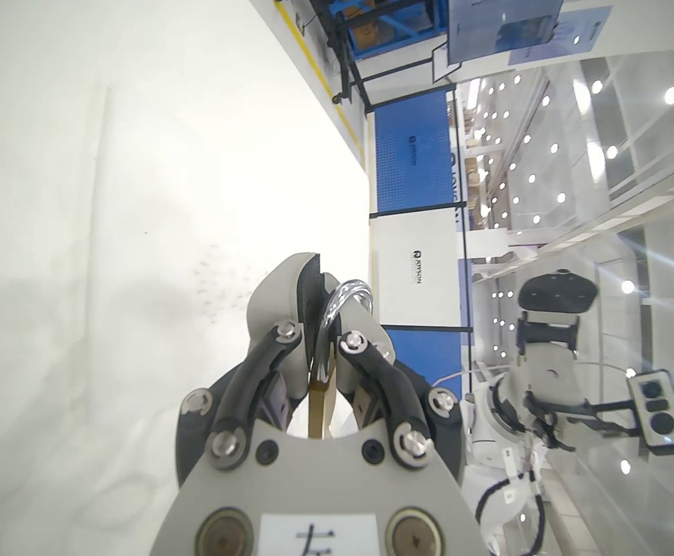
Query: How far away does the spot at 428,195 sit from the point where this was shot? Measure in millimetres.
Result: 3025 millimeters
Query: I need to know: is the spot at 231,406 over 100 millimeters from the camera? Reply YES or NO.
Result: NO
Query: From the camera, how far is the spot at 521,25? Measure in millimetres.
Result: 1731 millimeters
Query: What is the Euclidean distance between the spot at 521,25 and the spot at 428,195? Measure in millimetres.
Result: 1643 millimeters
Query: What's the z-distance of the spot at 294,394 from the camera? Measure in millimetres.
Result: 100 millimeters
